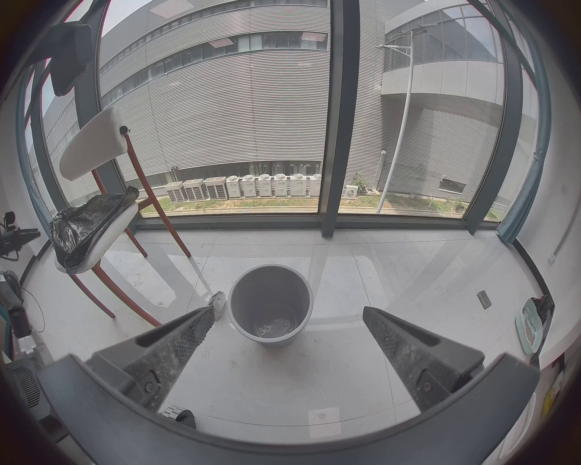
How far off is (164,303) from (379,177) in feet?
4.23

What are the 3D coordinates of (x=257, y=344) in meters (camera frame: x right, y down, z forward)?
(-0.118, 0.402, 0.489)

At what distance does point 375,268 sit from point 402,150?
0.65 meters

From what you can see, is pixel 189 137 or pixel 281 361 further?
pixel 189 137

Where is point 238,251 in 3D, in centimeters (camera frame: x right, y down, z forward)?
(-27.6, 9.4, 81.8)

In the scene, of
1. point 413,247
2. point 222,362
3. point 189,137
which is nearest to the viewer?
point 222,362

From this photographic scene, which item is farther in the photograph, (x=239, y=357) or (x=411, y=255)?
(x=411, y=255)

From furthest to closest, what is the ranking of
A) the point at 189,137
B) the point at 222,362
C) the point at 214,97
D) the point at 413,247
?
the point at 413,247 → the point at 189,137 → the point at 214,97 → the point at 222,362

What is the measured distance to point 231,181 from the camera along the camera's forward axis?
2.705 ft

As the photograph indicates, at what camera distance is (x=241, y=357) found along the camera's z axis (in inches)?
17.72

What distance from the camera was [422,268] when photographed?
684 mm

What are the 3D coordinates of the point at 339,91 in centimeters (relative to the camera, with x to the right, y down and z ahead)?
(19.1, -55.7, 46.9)

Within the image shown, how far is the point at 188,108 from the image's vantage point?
553mm

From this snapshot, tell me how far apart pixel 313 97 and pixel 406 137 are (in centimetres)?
52.9

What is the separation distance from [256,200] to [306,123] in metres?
0.50

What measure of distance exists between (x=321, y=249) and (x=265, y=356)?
1.819ft

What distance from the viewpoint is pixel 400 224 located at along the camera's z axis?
905 mm

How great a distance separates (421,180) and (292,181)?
815 mm

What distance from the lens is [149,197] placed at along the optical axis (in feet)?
1.61

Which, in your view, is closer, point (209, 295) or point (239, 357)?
point (239, 357)

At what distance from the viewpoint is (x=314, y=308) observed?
59.4cm

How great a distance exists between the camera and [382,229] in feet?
3.01

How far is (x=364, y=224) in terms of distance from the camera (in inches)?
35.76
